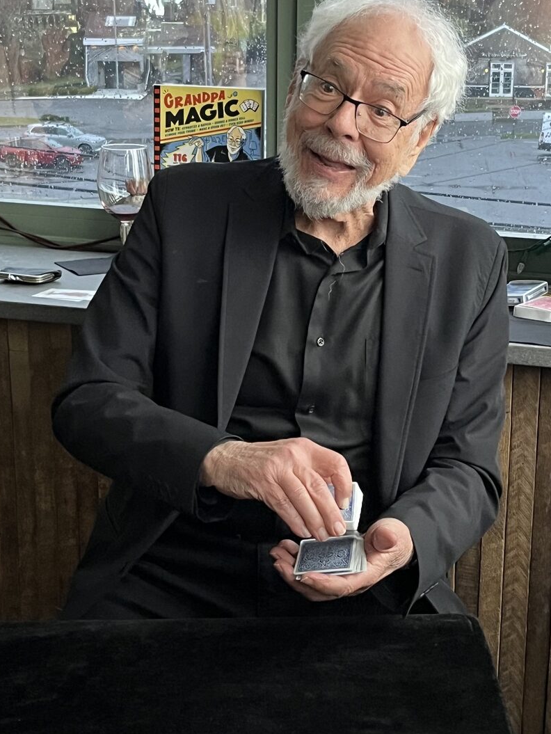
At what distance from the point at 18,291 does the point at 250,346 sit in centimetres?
70

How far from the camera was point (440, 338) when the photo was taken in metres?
1.82

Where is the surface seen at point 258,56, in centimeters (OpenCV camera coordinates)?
(-4, -70, 252)

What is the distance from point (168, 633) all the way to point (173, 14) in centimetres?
164

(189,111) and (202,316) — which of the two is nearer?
(202,316)

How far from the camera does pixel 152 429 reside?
5.42ft

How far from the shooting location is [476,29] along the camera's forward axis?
2.35 metres

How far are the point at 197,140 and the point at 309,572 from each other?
1258 mm

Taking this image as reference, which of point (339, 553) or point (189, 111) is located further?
point (189, 111)

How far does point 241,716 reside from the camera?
3.90ft

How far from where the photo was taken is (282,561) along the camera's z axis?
155 cm

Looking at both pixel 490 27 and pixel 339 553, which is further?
pixel 490 27

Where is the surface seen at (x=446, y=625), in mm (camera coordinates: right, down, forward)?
(212, 320, 1407)

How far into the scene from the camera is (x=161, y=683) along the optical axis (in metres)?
1.25

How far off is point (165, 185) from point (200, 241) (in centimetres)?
12

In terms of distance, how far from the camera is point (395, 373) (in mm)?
1785

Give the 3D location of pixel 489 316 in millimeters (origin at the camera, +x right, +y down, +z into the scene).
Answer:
(354, -84, 1857)

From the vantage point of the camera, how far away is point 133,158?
2451mm

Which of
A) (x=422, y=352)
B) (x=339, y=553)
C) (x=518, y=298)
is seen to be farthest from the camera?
(x=518, y=298)

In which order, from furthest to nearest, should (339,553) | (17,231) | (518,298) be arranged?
(17,231) → (518,298) → (339,553)

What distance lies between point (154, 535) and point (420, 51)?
2.92ft

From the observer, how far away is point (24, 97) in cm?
273

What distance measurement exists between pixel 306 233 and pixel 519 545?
70 centimetres
